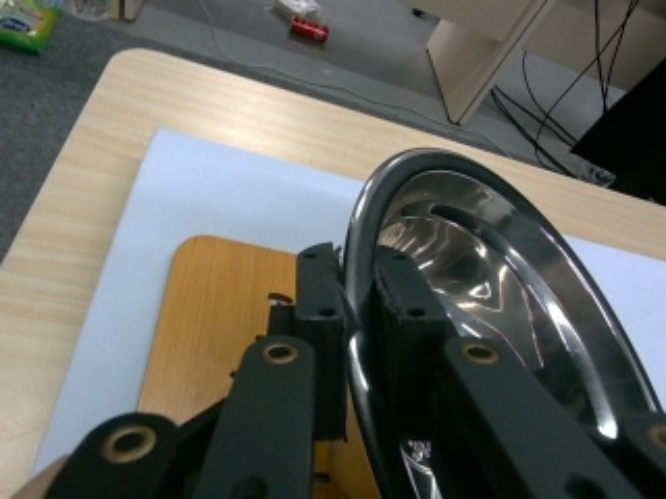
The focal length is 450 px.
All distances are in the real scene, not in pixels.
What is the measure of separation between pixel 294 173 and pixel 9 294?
0.444 feet

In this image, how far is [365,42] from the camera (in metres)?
1.888

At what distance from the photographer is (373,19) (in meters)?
2.049

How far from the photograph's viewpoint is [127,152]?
227mm

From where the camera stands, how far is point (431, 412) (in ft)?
0.254

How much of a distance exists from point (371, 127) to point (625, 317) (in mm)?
196

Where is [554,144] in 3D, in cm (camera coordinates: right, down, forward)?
(91.9, -43.7, 191.0)

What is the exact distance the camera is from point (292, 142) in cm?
28.0

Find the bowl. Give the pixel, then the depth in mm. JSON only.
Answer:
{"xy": [508, 281], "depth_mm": 163}

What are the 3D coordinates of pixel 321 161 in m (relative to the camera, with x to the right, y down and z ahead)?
(-0.007, -0.055, 0.279)

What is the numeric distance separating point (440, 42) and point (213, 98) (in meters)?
1.914

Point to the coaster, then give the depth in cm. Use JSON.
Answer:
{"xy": [213, 323], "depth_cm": 16.3}

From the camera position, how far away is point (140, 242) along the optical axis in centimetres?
17.7

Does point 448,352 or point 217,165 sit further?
point 217,165

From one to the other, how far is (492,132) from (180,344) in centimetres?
184.2

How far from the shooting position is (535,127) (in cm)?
194.1

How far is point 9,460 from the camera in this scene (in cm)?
13.6

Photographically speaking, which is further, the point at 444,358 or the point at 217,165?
the point at 217,165

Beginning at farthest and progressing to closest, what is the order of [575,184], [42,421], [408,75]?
[408,75] → [575,184] → [42,421]
